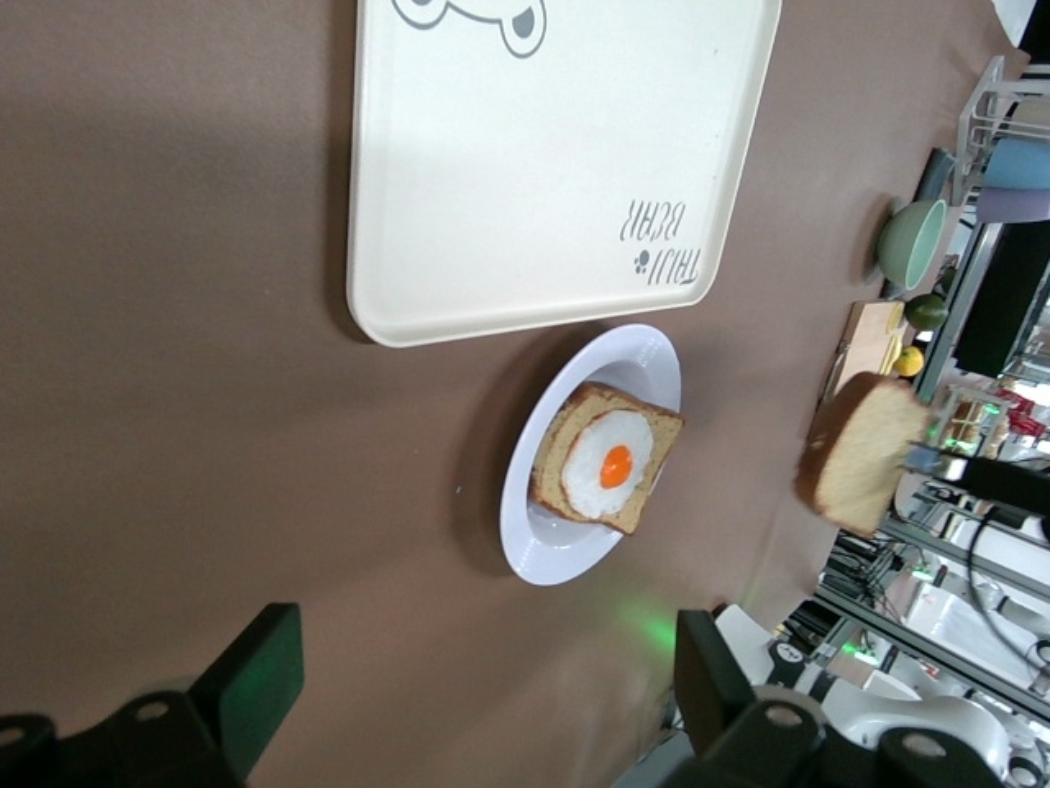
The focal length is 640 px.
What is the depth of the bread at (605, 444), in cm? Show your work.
True size: about 10.5 cm
Endpoints: (573, 518), (628, 396)
Apparent size = sqrt((628 - 573)^2 + (518 - 396)^2) = 134 px
Distance = focal length * true size / apparent size = 640 * 10.5 / 134 = 50.1 cm
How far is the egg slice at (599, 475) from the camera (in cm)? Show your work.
True size: about 8.7 cm
Endpoints: (581, 512), (631, 413)
Apparent size = sqrt((631 - 581)^2 + (512 - 413)^2) = 111 px
Distance = focal length * true size / apparent size = 640 * 8.7 / 111 = 50.2 cm
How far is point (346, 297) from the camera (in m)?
0.32
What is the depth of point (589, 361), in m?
0.45
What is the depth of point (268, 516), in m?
0.33
